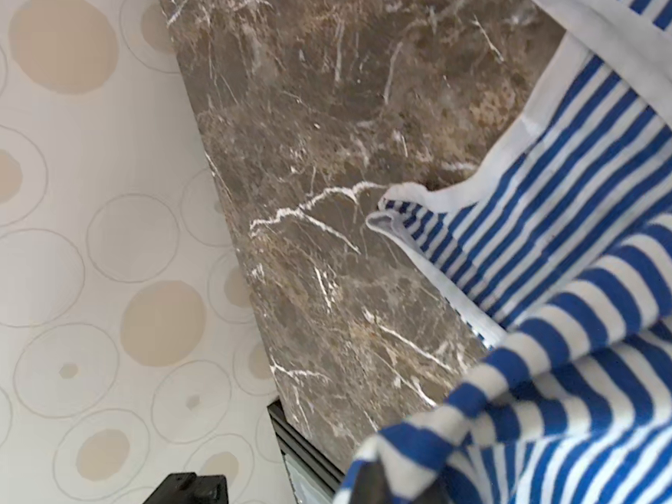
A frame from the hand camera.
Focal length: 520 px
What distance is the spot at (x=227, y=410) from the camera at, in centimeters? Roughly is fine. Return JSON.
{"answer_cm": 78}
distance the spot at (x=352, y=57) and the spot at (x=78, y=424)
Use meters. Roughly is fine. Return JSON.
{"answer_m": 0.56}
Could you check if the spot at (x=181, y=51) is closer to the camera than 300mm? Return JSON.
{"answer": false}
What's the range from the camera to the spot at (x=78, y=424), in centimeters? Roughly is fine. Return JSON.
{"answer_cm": 68}
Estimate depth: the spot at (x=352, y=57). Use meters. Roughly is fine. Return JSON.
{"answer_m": 0.32}
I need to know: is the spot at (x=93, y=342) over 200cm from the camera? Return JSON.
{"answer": false}
